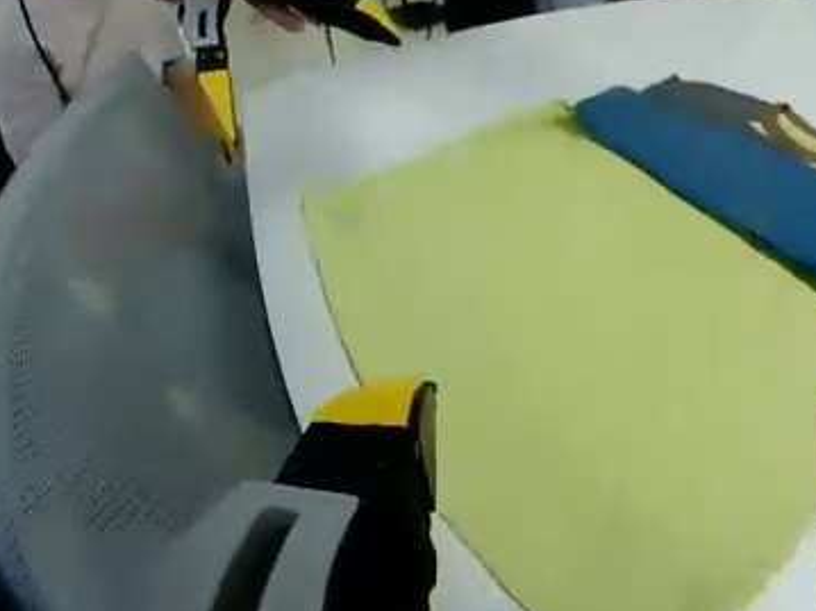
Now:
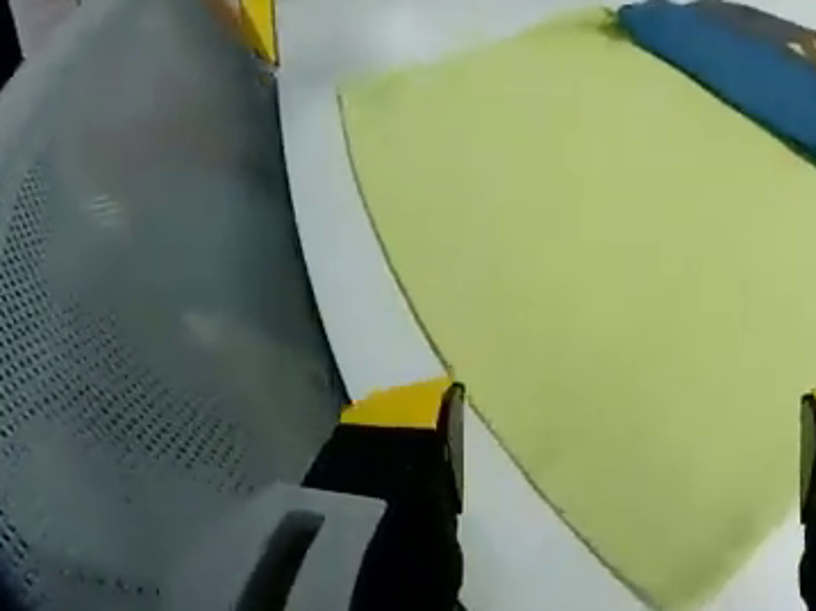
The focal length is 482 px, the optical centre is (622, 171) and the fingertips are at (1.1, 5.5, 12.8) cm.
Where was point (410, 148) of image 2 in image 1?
[373, 266]
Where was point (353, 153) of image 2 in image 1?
[320, 268]
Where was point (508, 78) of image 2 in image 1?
[467, 188]
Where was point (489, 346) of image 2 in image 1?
[456, 453]
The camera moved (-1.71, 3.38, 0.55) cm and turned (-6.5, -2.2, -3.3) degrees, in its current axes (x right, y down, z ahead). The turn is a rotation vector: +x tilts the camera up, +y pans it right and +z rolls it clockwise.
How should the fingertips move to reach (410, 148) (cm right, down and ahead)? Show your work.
In image 1: (373, 266)
Lens distortion: too large to triangulate
Estimated depth ~ 26.9 cm
Right of the camera ~ -12.7 cm
Down from the camera ~ -1.4 cm
From the fingertips = (right, down, depth) - fingertips = (-12.7, -1.4, 26.9) - (1.1, 5.5, 12.8) = (-13.8, -6.9, 14.1) cm
Between the fingers? no
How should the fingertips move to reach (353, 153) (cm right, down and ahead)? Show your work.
In image 1: (320, 268)
Lens distortion: too large to triangulate
Estimated depth ~ 26.1 cm
Right of the camera ~ -16.4 cm
Down from the camera ~ -1.1 cm
From the fingertips = (right, down, depth) - fingertips = (-16.4, -1.1, 26.1) - (1.1, 5.5, 12.8) = (-17.5, -6.6, 13.3) cm
Between the fingers? no
